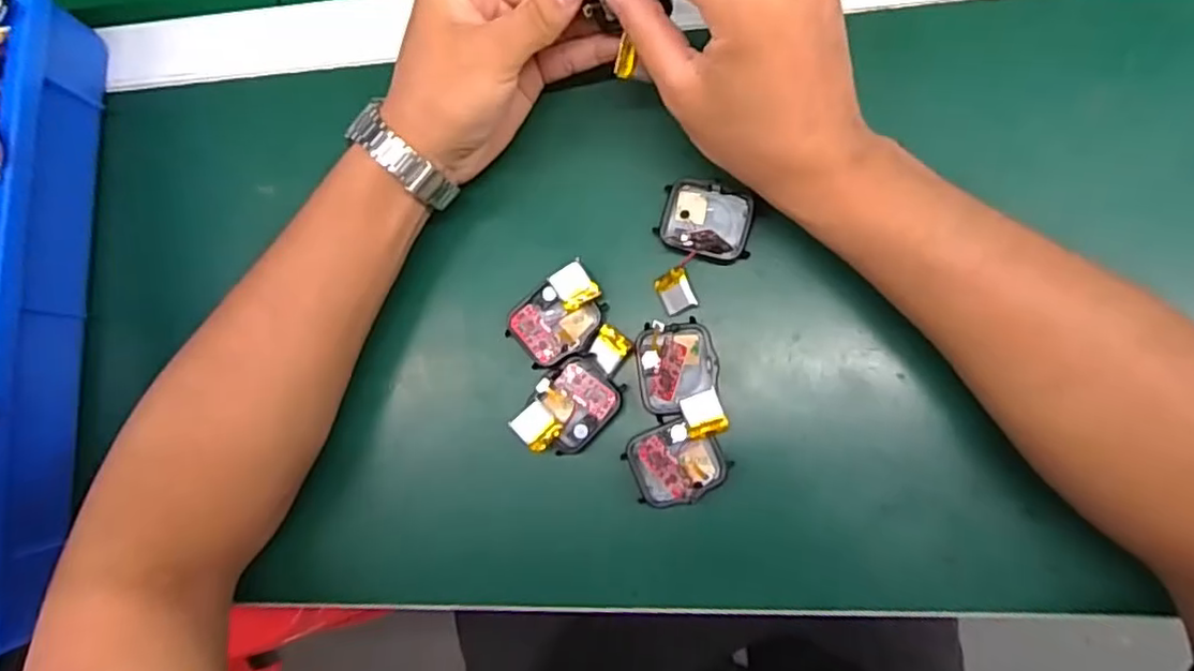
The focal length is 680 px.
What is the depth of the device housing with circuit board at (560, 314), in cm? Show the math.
Endpoints: (524, 351), (599, 285)
True span ≈ 5.1 cm
Apparent span = √((599 − 524)² + (351 − 285)²) = 100 px
Depth = focal length × true span / apparent span = 680 × 5.1 / 100 = 34.7 cm
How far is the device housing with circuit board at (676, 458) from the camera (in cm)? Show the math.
Endpoints: (639, 500), (731, 462)
True span ≈ 4.9 cm
Apparent span = √((731 − 639)² + (500 − 462)²) = 100 px
Depth = focal length × true span / apparent span = 680 × 4.9 / 100 = 33.3 cm
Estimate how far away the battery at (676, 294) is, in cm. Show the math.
Endpoints: (669, 269), (687, 310)
True span ≈ 2.3 cm
Apparent span = √((687 − 669)² + (310 − 269)²) = 45 px
Depth = focal length × true span / apparent span = 680 × 2.3 / 45 = 34.8 cm
